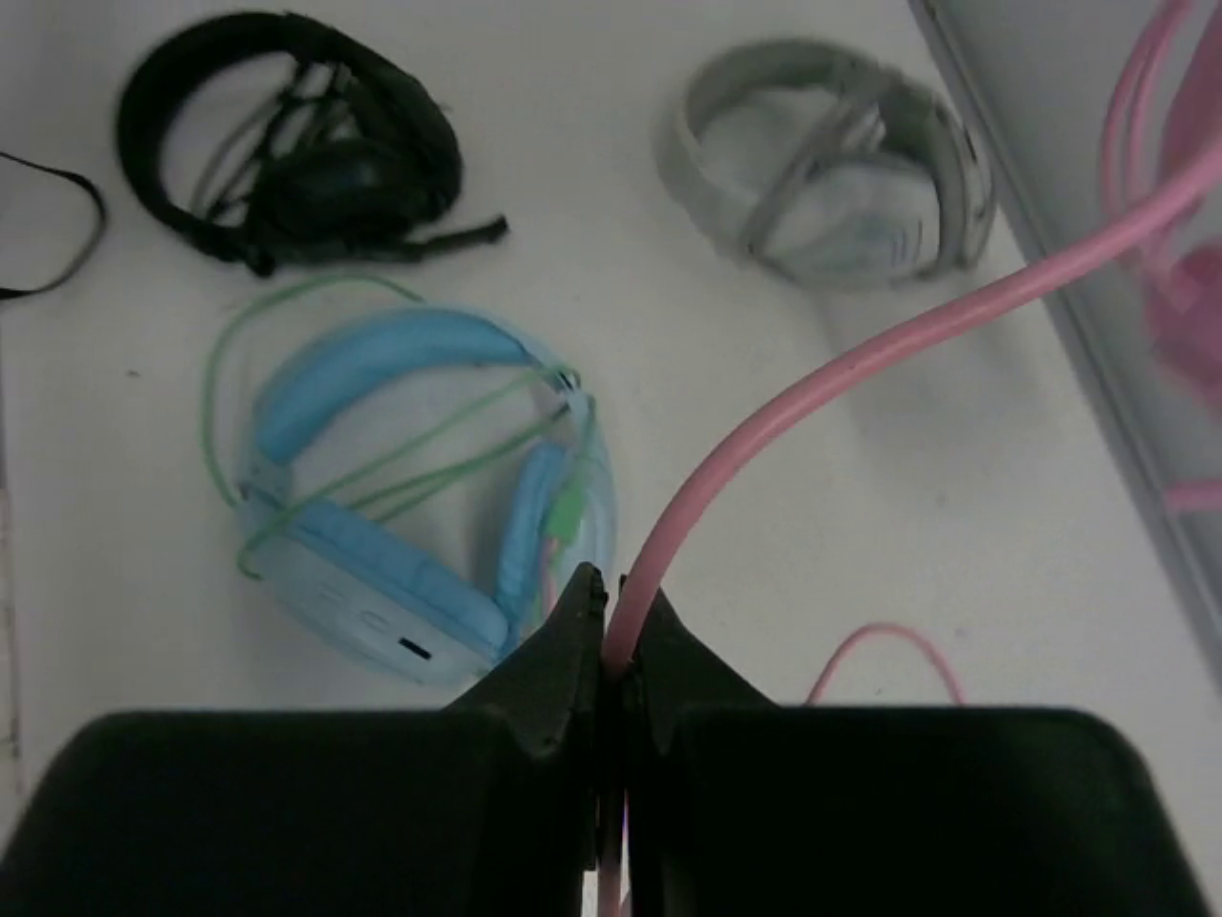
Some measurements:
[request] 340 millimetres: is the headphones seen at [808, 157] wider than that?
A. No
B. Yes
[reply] A. No
